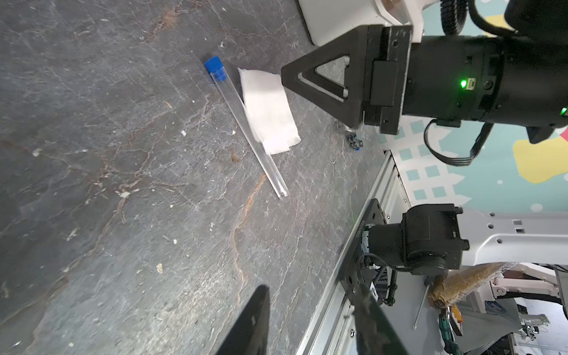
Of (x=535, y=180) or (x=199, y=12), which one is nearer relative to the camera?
(x=199, y=12)

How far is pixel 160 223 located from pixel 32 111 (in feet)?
0.309

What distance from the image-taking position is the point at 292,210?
0.987 ft

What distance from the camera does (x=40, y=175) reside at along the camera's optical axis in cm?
15.2

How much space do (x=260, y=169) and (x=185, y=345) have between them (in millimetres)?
154

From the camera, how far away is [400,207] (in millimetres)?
600

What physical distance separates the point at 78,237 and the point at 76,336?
0.050 meters

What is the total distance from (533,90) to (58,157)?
28.7cm

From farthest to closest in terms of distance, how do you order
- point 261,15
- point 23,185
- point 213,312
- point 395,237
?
point 395,237 → point 261,15 → point 213,312 → point 23,185

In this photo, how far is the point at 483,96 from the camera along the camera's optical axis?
5.70 inches

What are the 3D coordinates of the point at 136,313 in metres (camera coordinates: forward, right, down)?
(0.174, -0.093, 0.081)

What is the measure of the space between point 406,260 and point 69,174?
37.6 cm

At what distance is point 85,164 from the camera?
16.7 cm

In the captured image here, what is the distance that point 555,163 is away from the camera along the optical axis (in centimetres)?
45.2

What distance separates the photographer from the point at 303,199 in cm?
32.1

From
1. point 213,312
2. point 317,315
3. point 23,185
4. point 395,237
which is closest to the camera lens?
point 23,185

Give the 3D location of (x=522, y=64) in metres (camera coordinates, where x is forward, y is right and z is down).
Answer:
(0.129, 0.145, -0.064)

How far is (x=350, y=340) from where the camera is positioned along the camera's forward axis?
0.335 metres

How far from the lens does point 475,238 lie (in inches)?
12.04

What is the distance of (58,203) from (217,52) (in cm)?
18.2

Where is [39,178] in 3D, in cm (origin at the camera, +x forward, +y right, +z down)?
(15.1, -13.5, 0.0)

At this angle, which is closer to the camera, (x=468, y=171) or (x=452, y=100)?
(x=452, y=100)

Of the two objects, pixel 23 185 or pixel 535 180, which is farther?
pixel 535 180
